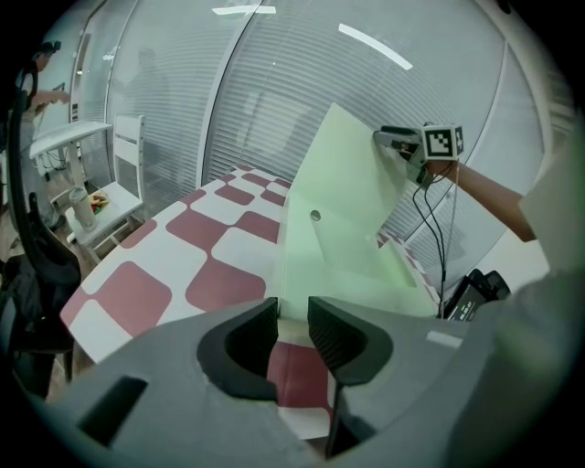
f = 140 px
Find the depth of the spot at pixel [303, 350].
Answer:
12.4 cm.
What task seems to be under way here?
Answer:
Someone seems to be opening or closing a pale green folder using hand-held grippers.
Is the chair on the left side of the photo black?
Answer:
No, that chair is white.
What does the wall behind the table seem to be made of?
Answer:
Glass panels with blinds
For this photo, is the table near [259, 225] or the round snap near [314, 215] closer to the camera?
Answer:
The table.
